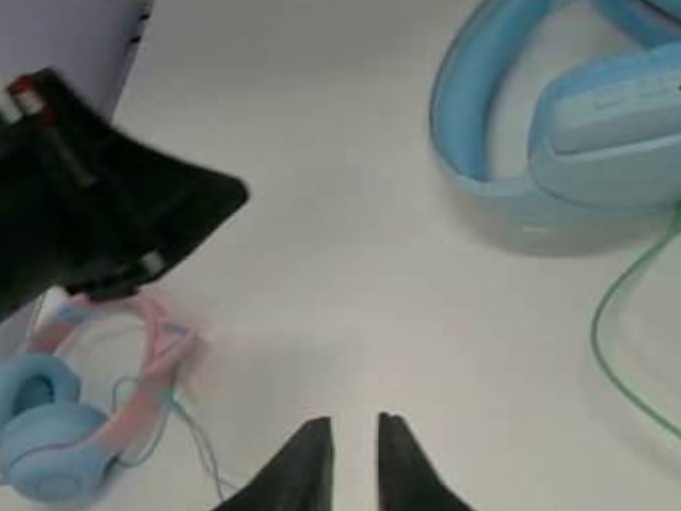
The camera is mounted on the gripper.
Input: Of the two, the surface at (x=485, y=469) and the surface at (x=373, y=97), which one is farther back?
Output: surface at (x=373, y=97)
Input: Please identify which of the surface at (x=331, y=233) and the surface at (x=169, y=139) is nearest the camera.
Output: surface at (x=331, y=233)
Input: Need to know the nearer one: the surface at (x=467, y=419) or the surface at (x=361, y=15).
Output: surface at (x=467, y=419)
